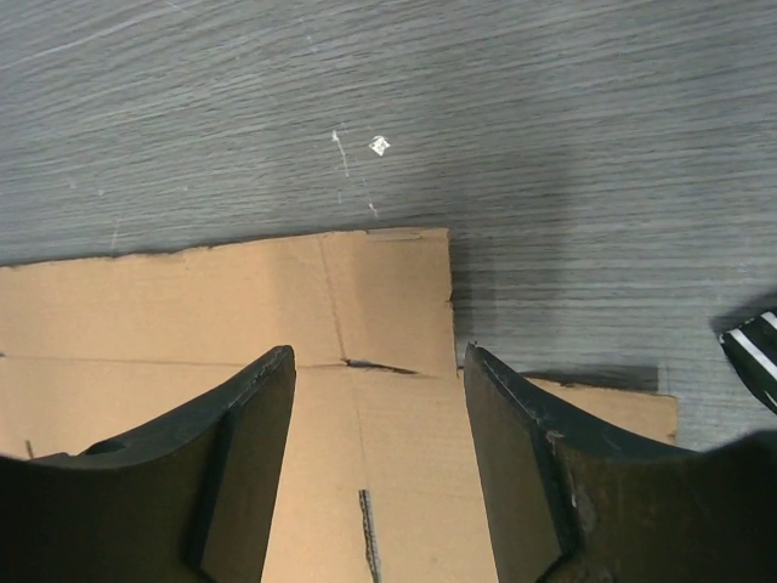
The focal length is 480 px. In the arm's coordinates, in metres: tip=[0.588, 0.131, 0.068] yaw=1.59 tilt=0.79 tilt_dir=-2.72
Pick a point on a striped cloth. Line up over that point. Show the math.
Striped cloth: pixel (748, 345)
Spot straight below the gripper: (420, 323)
Offset right in the image ≈ 0.108 m
Offset up in the image ≈ 0.004 m
Image right, in the arm's axes = (cos(yaw), sin(yaw)) = (cos(1.59), sin(1.59)) = (-0.019, 1.000)
Image up, in the arm's axes = (-sin(yaw), cos(yaw)) = (-1.000, -0.019)
Move = offset right × image right + offset up × image up = 0.108 × (-0.019, 1.000) + 0.004 × (-1.000, -0.019) = (-0.006, 0.108) m
New position = tip + move = (0.588, 0.131) + (-0.006, 0.108) = (0.582, 0.239) m
Length of the move = √((-0.006)² + 0.108²) = 0.108 m
Lined up before moving (within 0.02 m)? 0.108 ≥ 0.02, so no
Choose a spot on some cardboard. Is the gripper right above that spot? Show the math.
Cardboard: pixel (112, 343)
Spot straight below the gripper: (420, 323)
Offset right in the image ≈ -0.183 m
Offset up in the image ≈ -0.026 m
Image right, in the arm's axes = (cos(yaw), sin(yaw)) = (cos(1.59), sin(1.59)) = (-0.019, 1.000)
Image up, in the arm's axes = (-sin(yaw), cos(yaw)) = (-1.000, -0.019)
Move = offset right × image right + offset up × image up = -0.183 × (-0.019, 1.000) + (-0.026) × (-1.000, -0.019) = (0.029, -0.183) m
New position = tip + move = (0.588, 0.131) + (0.029, -0.183) = (0.617, -0.052) m
Length of the move = √(0.029² + (-0.183)²) = 0.185 m
Lined up (within 0.02 m)? 0.185 ≥ 0.02, so no
